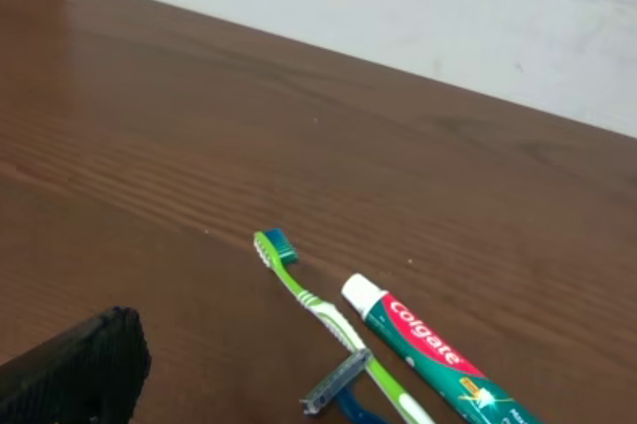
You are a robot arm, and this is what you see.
Where should a robot be, left or right of the toothpaste tube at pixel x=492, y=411, to pull it away from the side edge of the picture it's nearest? left
If this photo were flipped left to right, which half would the toothpaste tube appear in, left or right? left
